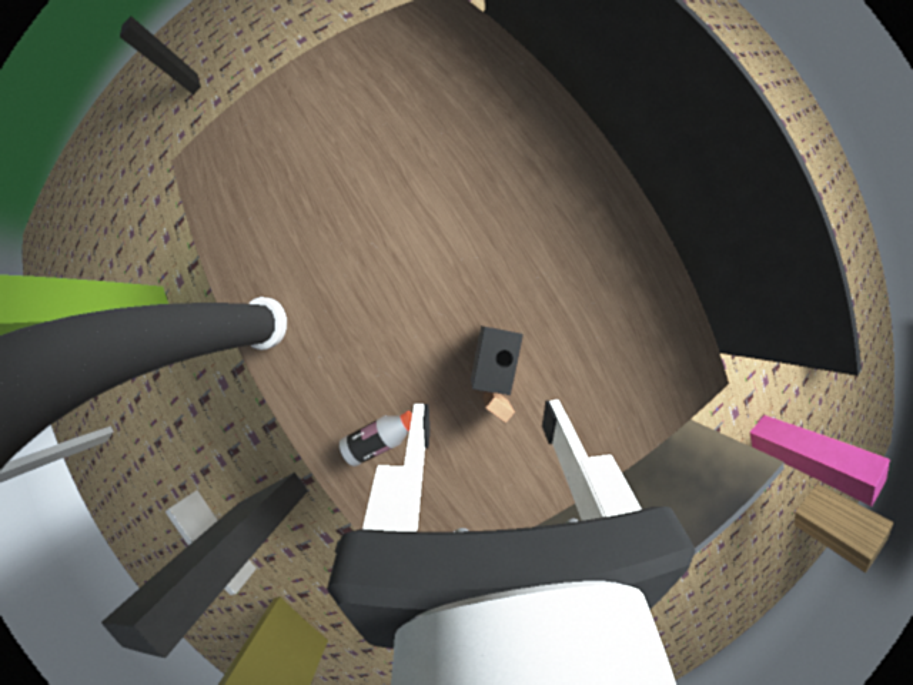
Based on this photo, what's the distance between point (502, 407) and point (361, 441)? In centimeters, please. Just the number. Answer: 22.3
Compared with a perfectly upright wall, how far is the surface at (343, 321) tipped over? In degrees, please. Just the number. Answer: 90
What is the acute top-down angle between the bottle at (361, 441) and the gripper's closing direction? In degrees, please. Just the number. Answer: 29
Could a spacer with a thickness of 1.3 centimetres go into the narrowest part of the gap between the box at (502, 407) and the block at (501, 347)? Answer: No
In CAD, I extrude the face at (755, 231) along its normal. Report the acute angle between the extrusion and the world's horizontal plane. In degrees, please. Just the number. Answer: 0
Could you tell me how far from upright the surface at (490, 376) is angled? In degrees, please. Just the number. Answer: 90
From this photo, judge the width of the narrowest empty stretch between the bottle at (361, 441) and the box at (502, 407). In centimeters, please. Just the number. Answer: 11.2
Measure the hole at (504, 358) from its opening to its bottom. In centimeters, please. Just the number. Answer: 2.4
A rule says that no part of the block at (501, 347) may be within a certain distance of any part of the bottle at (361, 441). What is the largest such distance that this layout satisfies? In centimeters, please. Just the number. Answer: 10.9
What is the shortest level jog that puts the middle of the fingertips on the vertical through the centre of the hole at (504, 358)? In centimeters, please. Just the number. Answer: 4.4
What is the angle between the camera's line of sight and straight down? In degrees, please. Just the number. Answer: 4
